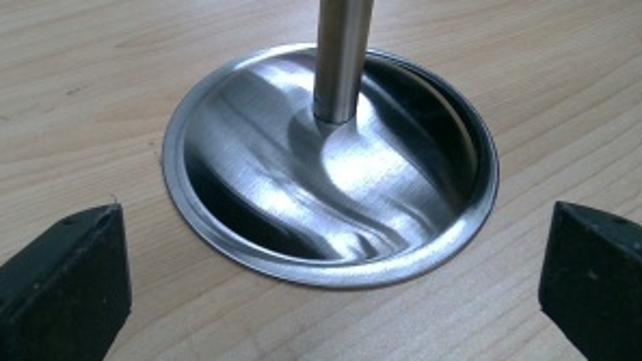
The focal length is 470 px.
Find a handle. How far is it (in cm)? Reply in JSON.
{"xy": [336, 83], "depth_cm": 18.0}
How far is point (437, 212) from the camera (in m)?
0.19
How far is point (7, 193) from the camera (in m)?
0.20
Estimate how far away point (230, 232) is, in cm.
17.8
